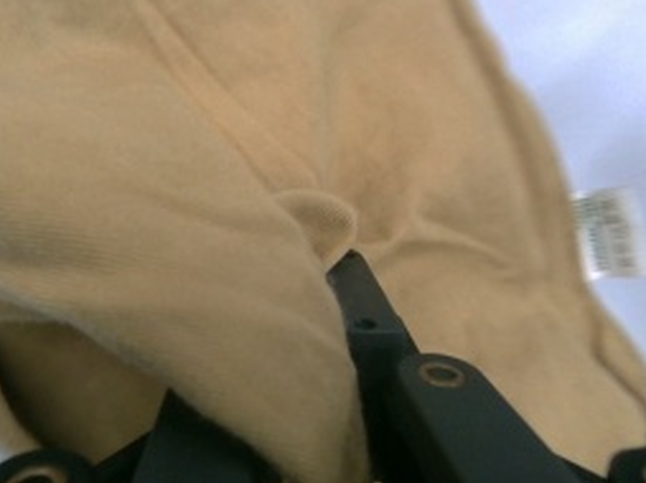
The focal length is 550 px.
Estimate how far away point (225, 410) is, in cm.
6.5
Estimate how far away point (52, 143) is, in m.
0.07
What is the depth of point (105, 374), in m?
0.10
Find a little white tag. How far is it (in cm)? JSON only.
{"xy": [614, 235], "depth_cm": 14.5}
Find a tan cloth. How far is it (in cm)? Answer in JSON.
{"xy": [92, 174], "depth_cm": 7.3}
